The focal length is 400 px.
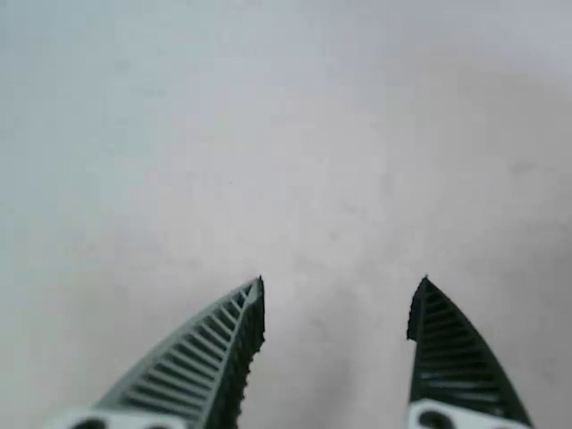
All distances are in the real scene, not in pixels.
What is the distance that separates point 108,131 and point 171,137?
48 mm

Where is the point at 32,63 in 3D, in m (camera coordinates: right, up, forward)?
(-0.213, 0.129, 0.341)

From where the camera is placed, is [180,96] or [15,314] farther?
[180,96]

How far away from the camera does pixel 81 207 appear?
0.233 metres

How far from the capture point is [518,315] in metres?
0.152

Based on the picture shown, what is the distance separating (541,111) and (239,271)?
0.171 metres

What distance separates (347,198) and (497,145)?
0.078 metres

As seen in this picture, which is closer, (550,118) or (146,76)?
(550,118)

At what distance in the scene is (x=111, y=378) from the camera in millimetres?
171

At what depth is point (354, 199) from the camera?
197mm

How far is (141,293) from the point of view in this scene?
192 millimetres

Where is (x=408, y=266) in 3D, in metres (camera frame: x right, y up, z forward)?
(0.053, -0.021, 0.172)

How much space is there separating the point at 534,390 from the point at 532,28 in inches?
8.35

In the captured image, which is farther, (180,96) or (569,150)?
(180,96)

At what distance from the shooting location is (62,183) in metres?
0.246

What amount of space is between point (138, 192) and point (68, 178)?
0.177 feet

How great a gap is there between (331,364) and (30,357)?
0.136 m

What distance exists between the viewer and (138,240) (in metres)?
0.210

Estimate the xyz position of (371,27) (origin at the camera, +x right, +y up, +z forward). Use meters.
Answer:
(0.058, 0.129, 0.275)

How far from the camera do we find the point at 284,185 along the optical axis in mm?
211

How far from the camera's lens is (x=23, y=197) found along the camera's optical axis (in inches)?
9.66
